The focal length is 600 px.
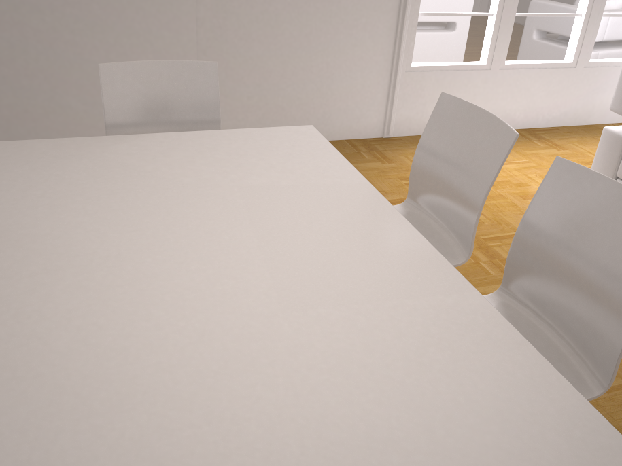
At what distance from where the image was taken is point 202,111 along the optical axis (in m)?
2.53

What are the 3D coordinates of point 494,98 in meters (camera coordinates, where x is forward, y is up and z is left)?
(4.73, 1.06, -1.44)

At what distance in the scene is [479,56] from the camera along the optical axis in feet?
15.0

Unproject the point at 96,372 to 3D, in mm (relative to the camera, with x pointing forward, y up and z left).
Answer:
(1145, -266, 408)

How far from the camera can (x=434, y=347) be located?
1280 millimetres

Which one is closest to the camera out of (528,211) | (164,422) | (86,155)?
(164,422)

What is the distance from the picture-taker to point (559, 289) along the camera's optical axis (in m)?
1.73

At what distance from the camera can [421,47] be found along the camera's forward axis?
4370 millimetres

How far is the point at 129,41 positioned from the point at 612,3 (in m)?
3.69

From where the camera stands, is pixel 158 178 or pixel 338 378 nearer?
pixel 338 378

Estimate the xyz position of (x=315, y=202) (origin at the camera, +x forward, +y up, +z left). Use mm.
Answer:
(1853, 93, -12)

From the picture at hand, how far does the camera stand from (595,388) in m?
1.59

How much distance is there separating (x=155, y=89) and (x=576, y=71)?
3.74m

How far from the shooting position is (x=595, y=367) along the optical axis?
63.7 inches

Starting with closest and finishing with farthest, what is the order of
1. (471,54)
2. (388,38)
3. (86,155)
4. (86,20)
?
1. (86,155)
2. (86,20)
3. (388,38)
4. (471,54)

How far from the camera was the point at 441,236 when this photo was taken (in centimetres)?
227

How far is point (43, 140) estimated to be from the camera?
2.16m

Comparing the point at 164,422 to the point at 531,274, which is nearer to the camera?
the point at 164,422

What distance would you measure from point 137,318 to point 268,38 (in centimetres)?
300

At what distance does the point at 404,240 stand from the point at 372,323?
41cm

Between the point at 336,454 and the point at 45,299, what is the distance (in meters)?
0.74

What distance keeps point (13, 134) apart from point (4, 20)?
648 mm

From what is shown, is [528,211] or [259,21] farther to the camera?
[259,21]
